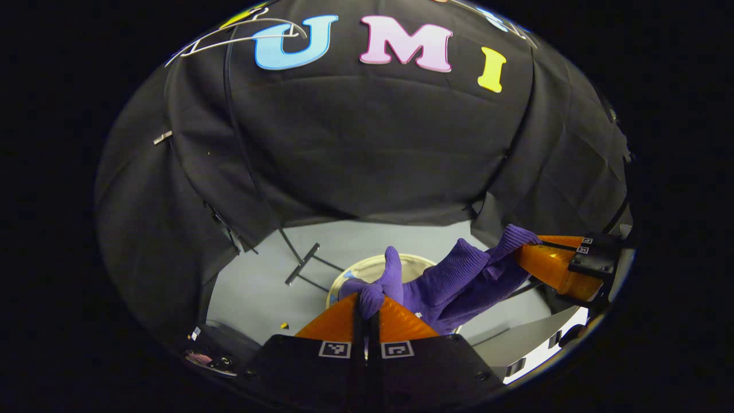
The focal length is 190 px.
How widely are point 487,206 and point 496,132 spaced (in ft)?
1.61

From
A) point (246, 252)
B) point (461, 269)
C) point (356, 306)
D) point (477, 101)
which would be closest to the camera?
point (356, 306)

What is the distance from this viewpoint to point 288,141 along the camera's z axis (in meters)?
0.62

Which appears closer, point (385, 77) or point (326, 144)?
point (385, 77)

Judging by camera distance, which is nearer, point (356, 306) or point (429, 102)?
point (356, 306)

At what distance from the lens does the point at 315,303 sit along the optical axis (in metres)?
0.86

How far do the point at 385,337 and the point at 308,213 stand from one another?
3.192 ft

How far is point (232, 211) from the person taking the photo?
33.78 inches

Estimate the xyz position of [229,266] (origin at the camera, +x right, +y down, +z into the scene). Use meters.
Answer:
(-1.062, 0.506, 1.070)

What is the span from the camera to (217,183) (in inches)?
27.05

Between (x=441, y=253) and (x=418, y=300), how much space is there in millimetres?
893

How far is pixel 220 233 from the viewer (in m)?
0.97

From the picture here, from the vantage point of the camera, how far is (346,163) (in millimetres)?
741

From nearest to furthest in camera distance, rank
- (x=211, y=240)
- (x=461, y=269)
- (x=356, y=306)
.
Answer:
(x=356, y=306) → (x=461, y=269) → (x=211, y=240)

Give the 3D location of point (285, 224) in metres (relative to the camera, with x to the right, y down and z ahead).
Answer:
(-0.502, 0.109, 1.068)

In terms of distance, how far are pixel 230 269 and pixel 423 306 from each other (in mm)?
1478

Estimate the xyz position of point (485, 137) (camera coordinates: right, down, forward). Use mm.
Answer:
(583, -395, 693)

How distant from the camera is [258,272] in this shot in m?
1.03

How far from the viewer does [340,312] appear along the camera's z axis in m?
0.10

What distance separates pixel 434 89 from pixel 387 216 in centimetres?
78.9

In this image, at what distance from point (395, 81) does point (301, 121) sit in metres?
0.37

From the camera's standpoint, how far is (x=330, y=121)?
588mm

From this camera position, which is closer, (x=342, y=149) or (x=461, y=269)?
(x=461, y=269)
